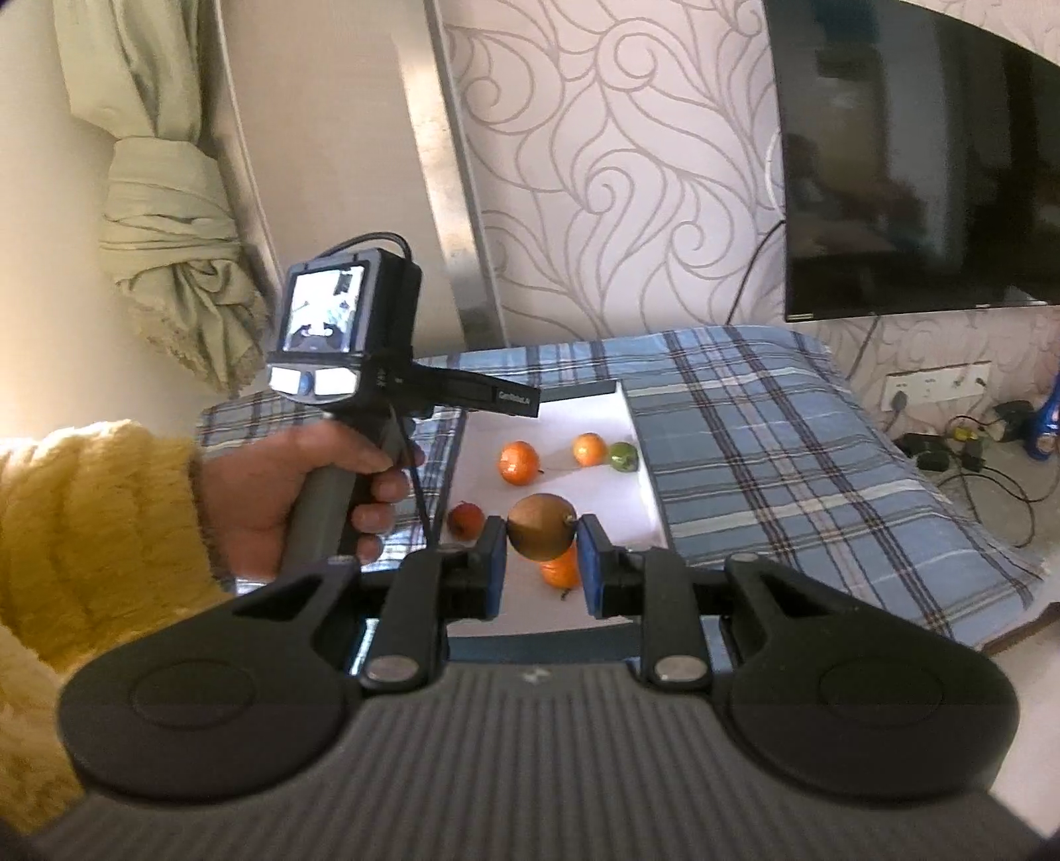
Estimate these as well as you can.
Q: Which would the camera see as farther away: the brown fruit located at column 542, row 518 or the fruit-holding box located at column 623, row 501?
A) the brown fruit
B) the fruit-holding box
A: B
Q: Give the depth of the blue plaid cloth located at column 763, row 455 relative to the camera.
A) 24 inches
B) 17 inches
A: B
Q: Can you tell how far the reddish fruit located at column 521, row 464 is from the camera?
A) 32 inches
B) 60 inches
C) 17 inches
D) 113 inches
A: C
